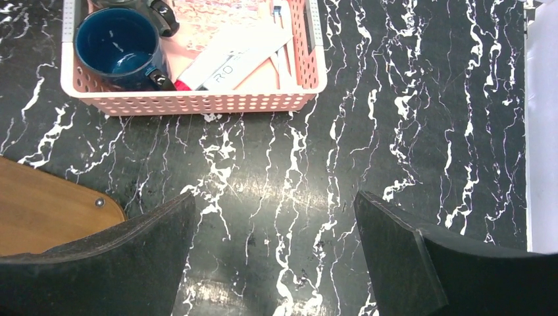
Q: Is it a move to the right to line the TCP up with the blue mug at column 117, row 42? (yes/no)
A: No
Q: left or right to line up w/ the basket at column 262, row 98? Reply in plain English.
A: The basket is positioned to the gripper's left.
Q: Along the approach direction, how far is the basket past the fingertips? Reply in plain English.
A: Along the gripper's pointing direction, the basket lies ahead of the fingertips by 21.0 cm.
Q: how far is the blue mug at column 117, row 42 in front of gripper along the direction its pointing
Reply in plain English.
A: In the gripper's forward direction, the gap from the tips to the blue mug at column 117, row 42 measures 26.7 cm.
